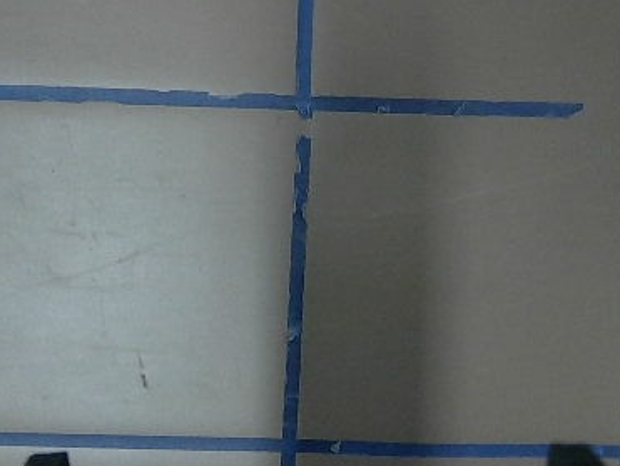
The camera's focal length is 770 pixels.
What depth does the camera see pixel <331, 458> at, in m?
About 0.560 meters.
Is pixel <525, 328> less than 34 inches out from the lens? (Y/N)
Y.
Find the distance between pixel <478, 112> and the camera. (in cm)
About 52.1 centimeters.
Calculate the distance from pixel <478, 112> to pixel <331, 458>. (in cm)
About 26.0 centimeters.
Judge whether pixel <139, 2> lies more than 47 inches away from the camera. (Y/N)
N.
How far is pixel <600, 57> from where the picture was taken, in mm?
About 522 millimeters.
